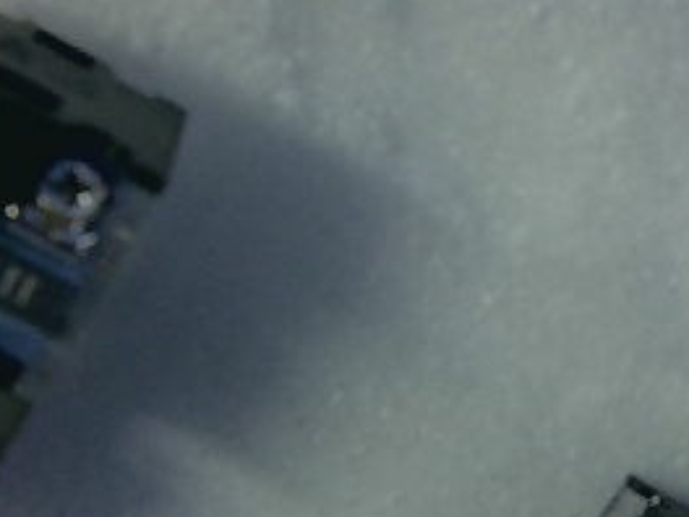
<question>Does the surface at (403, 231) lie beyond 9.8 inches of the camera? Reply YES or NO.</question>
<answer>NO.</answer>
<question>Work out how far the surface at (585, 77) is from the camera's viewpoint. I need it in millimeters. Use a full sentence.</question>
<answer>Along the camera's viewing axis, the surface at (585, 77) is 143 millimeters out.</answer>
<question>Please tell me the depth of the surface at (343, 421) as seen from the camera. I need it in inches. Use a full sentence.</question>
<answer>From the lens, the surface at (343, 421) is about 6.1 inches away.</answer>
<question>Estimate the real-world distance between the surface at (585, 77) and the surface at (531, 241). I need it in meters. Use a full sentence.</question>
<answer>Measured in 3D, the distance from the surface at (585, 77) to the surface at (531, 241) is 0.021 meters.</answer>
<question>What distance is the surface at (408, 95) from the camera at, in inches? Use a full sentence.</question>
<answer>From the viewpoint of this photo, the surface at (408, 95) is 5.7 inches away.</answer>
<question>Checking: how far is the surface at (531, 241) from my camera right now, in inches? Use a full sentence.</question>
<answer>The surface at (531, 241) lies at roughly 5.9 inches from the camera.</answer>
